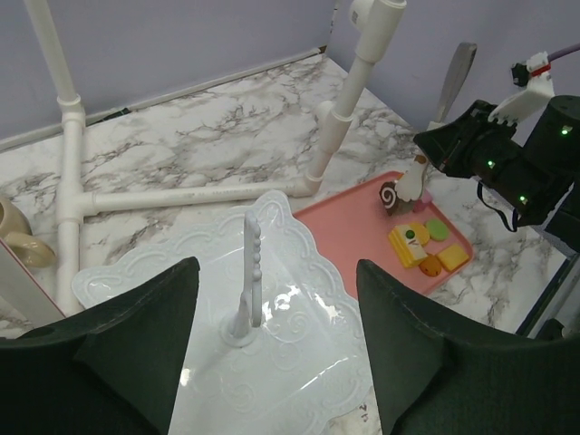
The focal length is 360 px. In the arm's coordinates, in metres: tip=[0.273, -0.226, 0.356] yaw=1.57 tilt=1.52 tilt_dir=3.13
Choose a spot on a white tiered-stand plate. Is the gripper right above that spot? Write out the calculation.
White tiered-stand plate: at (303, 373)
Going straight down, the gripper lands at: (252, 332)
Gap right in the image ≈ 0.031 m
Gap up in the image ≈ -0.022 m
Image right, in the arm's axes = (cos(yaw), sin(yaw)) = (cos(1.57), sin(1.57)) = (0.001, 1.000)
Image up, in the arm's axes = (-sin(yaw), cos(yaw)) = (-1.000, 0.001)
Move = gap right × image right + gap up × image up = 0.031 × (0.001, 1.000) + (-0.022) × (-1.000, 0.001) = (0.022, 0.031) m
Target = tip + move = (0.273, -0.226) + (0.022, 0.031) = (0.295, -0.195) m
Distance to move = √(0.022² + 0.031²) = 0.038 m
Lined up (within 0.02 m)? 0.038 ≥ 0.02, so no
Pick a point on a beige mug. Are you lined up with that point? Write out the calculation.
Beige mug: at (31, 249)
Going straight down, the gripper lands at: (252, 332)
Gap right in the image ≈ -0.237 m
Gap up in the image ≈ 0.139 m
Image right, in the arm's axes = (cos(yaw), sin(yaw)) = (cos(1.57), sin(1.57)) = (0.001, 1.000)
Image up, in the arm's axes = (-sin(yaw), cos(yaw)) = (-1.000, 0.001)
Move = gap right × image right + gap up × image up = -0.237 × (0.001, 1.000) + 0.139 × (-1.000, 0.001) = (-0.139, -0.237) m
Target = tip + move = (0.273, -0.226) + (-0.139, -0.237) = (0.134, -0.463) m
Distance to move = √((-0.139)² + (-0.237)²) = 0.275 m
Lined up (within 0.02 m)? 0.275 ≥ 0.02, so no
